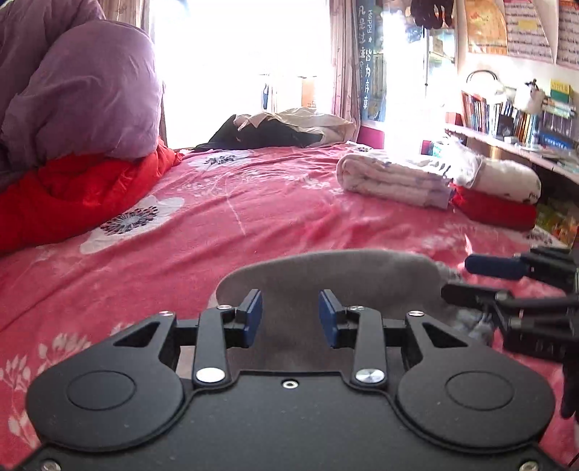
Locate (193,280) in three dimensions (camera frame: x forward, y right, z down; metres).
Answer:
(0.295, -0.112, 0.054)

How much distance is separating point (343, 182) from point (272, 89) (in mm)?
3078

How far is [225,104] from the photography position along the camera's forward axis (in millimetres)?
3028

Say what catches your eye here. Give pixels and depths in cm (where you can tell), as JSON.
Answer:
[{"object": "pink flowered bedspread", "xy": [253, 217], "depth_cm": 43.6}, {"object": "book-laden desk", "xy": [524, 126]}, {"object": "purple duvet", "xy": [79, 90], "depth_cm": 33.0}, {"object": "red duvet", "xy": [72, 191], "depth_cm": 39.0}, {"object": "grey fleece garment", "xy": [325, 275], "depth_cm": 20.3}]

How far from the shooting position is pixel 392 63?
1677 mm

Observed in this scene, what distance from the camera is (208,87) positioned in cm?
285.5

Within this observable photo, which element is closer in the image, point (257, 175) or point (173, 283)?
point (173, 283)

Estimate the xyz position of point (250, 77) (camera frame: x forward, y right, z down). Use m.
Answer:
(2.977, -0.506, -1.965)

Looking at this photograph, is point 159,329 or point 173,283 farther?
point 173,283

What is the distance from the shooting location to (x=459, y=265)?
32.6cm

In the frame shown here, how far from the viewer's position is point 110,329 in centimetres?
21.9

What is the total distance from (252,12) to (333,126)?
2.763 m

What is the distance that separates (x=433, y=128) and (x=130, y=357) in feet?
6.330

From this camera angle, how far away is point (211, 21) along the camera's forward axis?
2.434m

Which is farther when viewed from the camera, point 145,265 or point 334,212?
point 334,212

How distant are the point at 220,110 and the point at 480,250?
10.900 feet

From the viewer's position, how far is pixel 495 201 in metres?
0.421

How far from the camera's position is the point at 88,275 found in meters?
0.285
